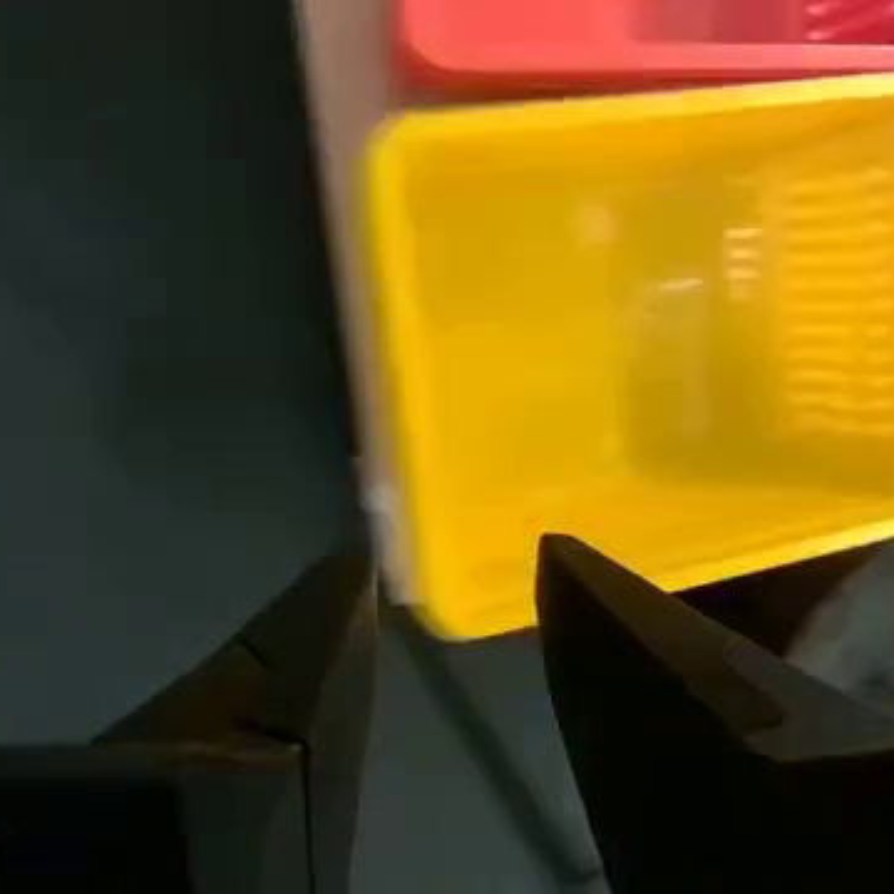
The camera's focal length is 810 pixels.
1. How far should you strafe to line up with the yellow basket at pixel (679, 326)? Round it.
4 in right
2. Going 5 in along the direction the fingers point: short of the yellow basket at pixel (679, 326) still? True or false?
True
